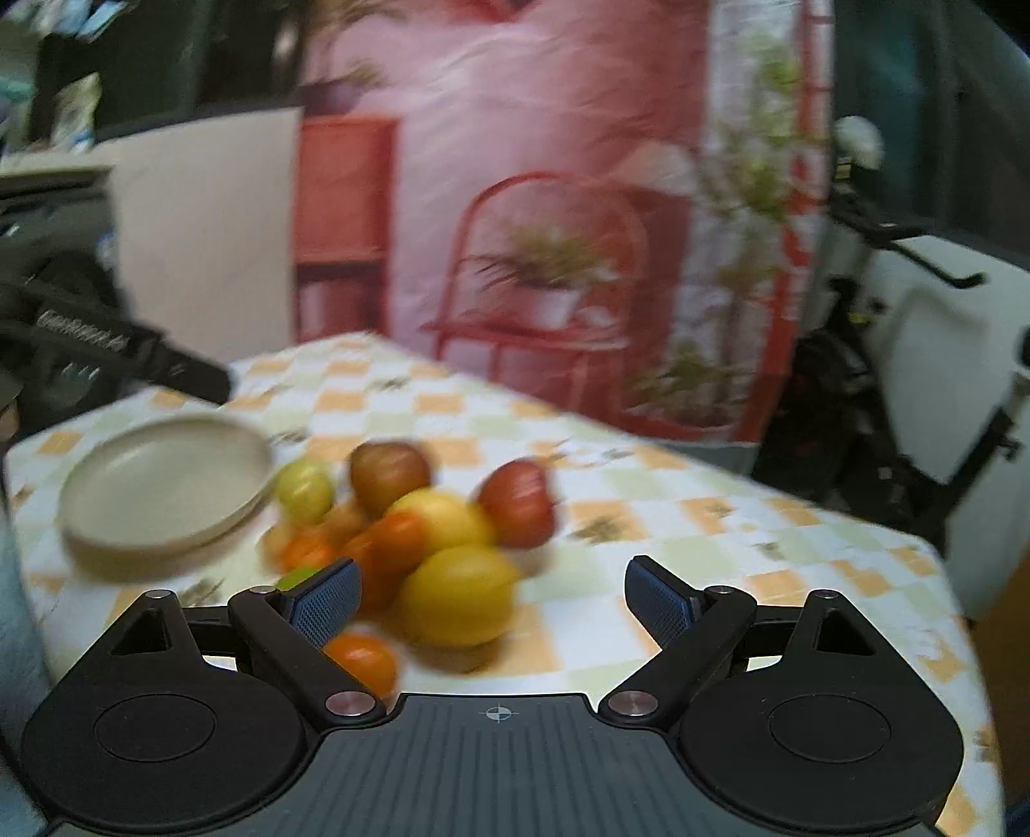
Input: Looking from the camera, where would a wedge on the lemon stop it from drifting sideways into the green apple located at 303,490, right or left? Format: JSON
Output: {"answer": "left"}
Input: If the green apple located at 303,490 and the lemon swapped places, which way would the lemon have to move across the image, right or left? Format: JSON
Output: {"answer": "left"}
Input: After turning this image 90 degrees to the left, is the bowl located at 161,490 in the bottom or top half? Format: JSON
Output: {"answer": "bottom"}
